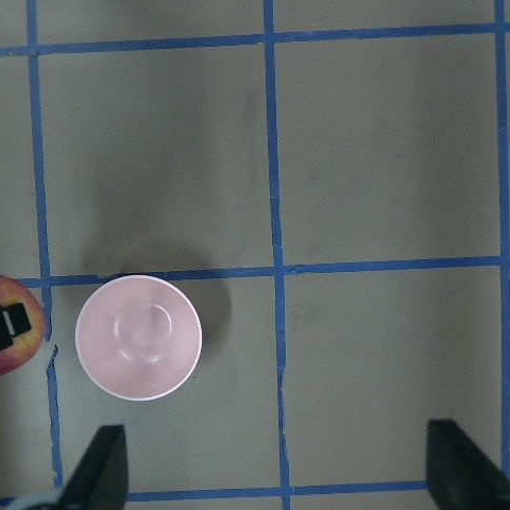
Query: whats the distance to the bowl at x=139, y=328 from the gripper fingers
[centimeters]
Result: 37.5 centimeters.
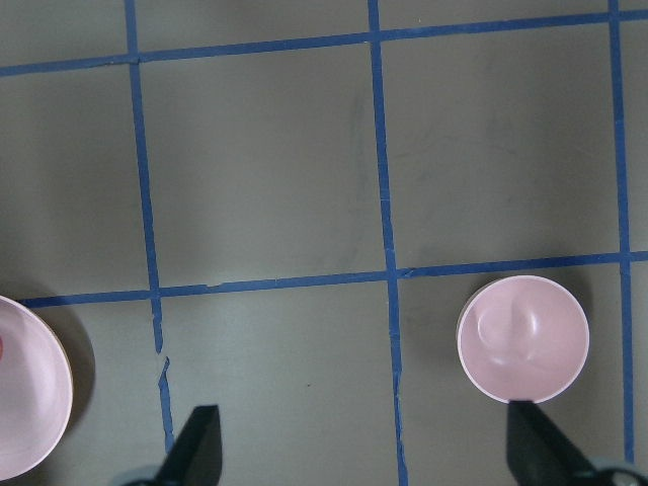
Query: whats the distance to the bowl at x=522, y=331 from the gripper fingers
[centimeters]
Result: 37.1 centimeters.
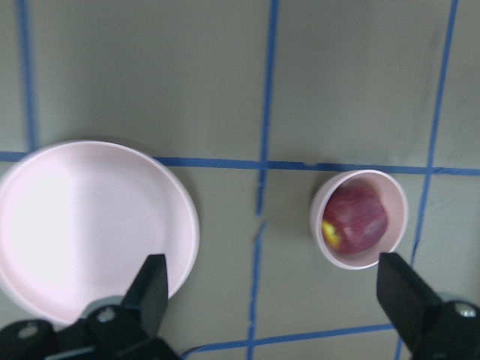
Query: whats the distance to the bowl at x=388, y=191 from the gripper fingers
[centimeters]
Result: 31.1 centimeters.
